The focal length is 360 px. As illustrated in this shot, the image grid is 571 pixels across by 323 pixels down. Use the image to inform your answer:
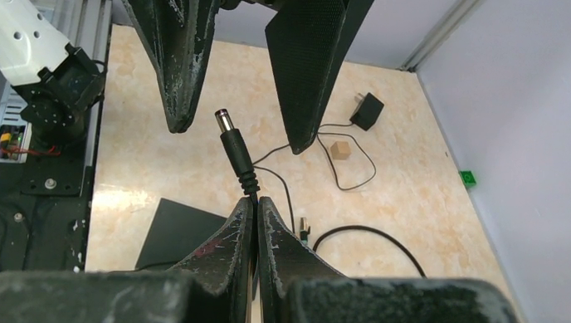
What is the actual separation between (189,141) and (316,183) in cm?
22.8

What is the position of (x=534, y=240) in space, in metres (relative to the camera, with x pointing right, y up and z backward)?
(0.454, -0.144, -0.675)

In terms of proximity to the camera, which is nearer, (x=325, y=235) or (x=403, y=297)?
(x=403, y=297)

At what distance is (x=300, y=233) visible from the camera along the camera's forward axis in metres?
0.567

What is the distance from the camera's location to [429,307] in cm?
3.3

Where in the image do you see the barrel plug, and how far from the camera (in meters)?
(232, 139), 0.138 meters

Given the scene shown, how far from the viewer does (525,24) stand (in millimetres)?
695

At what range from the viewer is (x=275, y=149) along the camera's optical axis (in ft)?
2.077

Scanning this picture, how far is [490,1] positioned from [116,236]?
839 millimetres

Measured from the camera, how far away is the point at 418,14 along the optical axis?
82.6cm

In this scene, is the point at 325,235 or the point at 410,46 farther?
the point at 410,46

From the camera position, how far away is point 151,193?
51.1cm

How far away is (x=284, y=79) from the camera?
0.171 m

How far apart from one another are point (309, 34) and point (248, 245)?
104 millimetres

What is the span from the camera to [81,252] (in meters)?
0.441

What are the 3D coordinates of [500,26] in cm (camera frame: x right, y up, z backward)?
(43.6, 27.3, -74.0)

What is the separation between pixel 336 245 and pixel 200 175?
0.801ft

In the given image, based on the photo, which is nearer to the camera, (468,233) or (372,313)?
(372,313)
